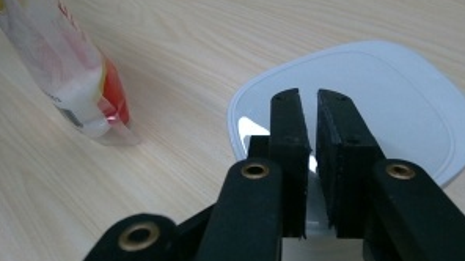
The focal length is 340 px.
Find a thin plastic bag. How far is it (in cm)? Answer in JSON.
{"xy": [73, 69], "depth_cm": 21.5}
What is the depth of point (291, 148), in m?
0.077
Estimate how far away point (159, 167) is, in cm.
25.2
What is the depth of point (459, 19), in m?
0.331
